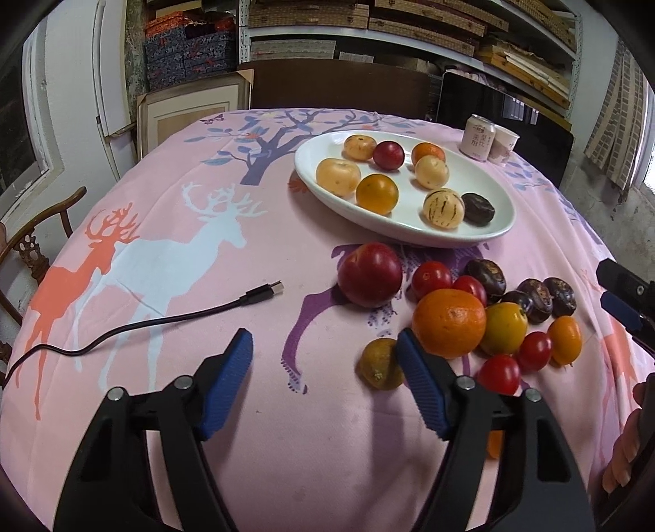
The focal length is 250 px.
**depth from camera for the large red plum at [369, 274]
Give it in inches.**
Roughly 5.7 in.

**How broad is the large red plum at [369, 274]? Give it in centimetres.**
4.1 cm or so.

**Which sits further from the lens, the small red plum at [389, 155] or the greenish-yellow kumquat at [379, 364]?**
I think the small red plum.

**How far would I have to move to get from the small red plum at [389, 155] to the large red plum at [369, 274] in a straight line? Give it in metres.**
About 0.198 m, straight-line.

